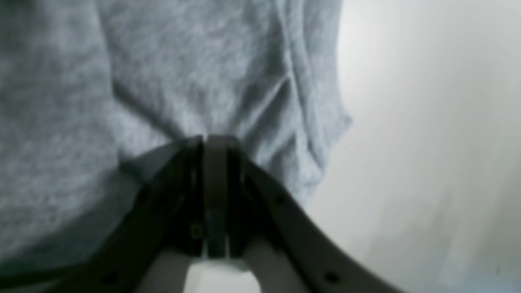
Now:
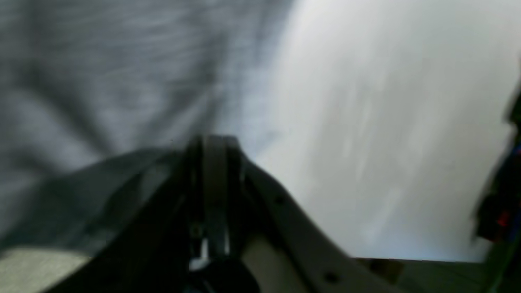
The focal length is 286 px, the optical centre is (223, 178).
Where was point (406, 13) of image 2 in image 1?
[430, 158]
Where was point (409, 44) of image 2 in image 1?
[439, 183]
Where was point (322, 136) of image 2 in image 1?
out of view
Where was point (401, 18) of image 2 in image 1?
[424, 165]
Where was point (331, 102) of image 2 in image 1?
hidden
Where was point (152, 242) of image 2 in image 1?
on the gripper
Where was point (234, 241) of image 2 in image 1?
on the gripper
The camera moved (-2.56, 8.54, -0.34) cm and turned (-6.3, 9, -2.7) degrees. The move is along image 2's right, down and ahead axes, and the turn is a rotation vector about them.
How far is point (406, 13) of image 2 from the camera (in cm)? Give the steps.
Same point in image 1: (430, 158)
Lens distortion: small
Without the rotation = (430, 158) rotated by (6.3, -9, 2.7) degrees = (371, 137)
Parallax in y = 137 - 13 = 124 px
Pixels from centre = 137 - 178 = -41 px
Depth = (focal length * move down - pixels from centre * move ahead) / parallax = (286 * 8.54 - (-41) * (-0.34)) / 124 = (2442.44 - 13.94) / 124 = 2428.5 / 124 = 19.6 cm
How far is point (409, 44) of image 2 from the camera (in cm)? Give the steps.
Same point in image 1: (439, 183)
Lens distortion: small
Without the rotation = (439, 183) rotated by (6.3, -9, 2.7) degrees = (376, 161)
Parallax in y = 161 - 44 = 117 px
Pixels from centre = 161 - 178 = -17 px
Depth = (focal length * move down - pixels from centre * move ahead) / parallax = (286 * 8.54 - (-17) * (-0.34)) / 117 = (2442.44 - 5.78) / 117 = 2436.66 / 117 = 20.8 cm
